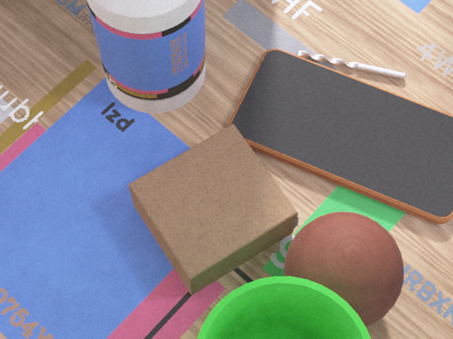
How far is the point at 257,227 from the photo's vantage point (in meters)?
0.422

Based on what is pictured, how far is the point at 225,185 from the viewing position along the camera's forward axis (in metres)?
0.431

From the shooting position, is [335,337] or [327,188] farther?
[327,188]

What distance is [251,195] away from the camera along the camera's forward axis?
429 millimetres

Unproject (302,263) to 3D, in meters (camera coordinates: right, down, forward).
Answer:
(0.038, 0.047, 0.398)

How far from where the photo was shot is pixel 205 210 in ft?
1.395

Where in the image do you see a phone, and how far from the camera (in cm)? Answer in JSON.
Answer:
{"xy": [350, 133], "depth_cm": 47.4}

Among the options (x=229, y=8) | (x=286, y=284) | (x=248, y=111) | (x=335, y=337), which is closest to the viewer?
(x=286, y=284)

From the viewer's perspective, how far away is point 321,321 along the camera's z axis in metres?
0.387

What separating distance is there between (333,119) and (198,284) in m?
0.131

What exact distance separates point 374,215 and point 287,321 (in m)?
0.088

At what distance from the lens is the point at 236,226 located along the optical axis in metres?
0.422

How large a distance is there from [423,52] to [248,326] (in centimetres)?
21.3

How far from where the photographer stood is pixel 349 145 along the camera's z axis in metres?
0.471

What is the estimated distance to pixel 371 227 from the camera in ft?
1.317

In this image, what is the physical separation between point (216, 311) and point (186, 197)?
0.317 ft

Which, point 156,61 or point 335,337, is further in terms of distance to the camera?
point 156,61

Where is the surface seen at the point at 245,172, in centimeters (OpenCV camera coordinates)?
(1.0, 0.2, 43.4)
